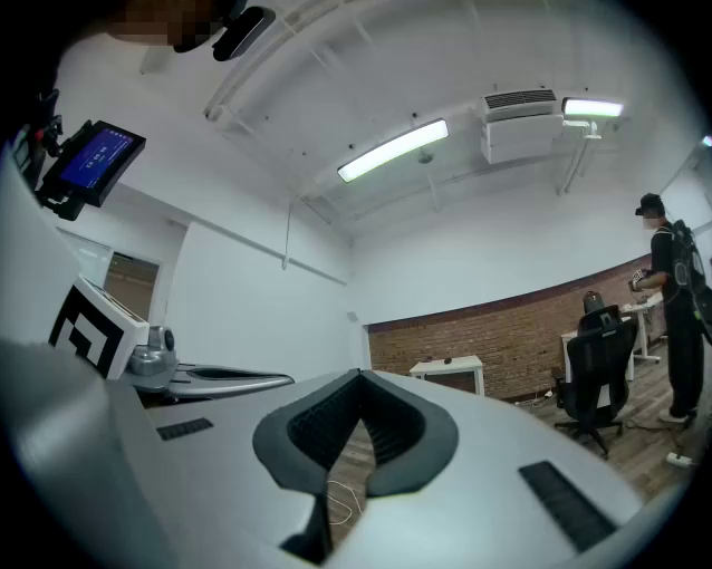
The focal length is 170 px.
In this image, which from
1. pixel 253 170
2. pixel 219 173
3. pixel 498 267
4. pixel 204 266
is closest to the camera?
pixel 204 266

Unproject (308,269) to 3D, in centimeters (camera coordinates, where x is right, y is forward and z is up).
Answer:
(-63.7, 221.9, 20.3)

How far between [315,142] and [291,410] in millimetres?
2593

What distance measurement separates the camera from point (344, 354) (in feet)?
8.001

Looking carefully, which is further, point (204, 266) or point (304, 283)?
point (304, 283)

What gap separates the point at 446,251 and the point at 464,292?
67.6cm

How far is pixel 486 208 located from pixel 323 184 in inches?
98.76

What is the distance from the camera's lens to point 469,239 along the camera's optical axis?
2.184 metres

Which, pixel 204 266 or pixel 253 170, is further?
pixel 253 170

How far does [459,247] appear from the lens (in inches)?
88.30

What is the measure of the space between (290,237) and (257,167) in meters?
1.022

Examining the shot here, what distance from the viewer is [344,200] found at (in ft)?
8.647

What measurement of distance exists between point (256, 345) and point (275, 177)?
210.0 cm

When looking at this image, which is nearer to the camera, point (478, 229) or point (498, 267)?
point (498, 267)

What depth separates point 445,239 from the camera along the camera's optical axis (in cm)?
237.6

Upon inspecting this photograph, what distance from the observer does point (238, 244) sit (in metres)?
1.435

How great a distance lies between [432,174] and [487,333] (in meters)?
2.422

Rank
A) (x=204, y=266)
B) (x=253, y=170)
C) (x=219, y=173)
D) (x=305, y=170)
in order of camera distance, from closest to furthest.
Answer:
(x=204, y=266) < (x=219, y=173) < (x=253, y=170) < (x=305, y=170)

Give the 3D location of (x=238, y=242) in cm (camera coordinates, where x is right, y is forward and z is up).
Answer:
(-114.9, 144.0, 41.2)

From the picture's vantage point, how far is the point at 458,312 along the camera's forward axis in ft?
7.152

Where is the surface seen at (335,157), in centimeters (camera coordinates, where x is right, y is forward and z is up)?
(-28.9, 199.4, 173.2)

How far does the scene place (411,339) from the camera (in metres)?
2.439

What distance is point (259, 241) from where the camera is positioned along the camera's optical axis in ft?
5.392
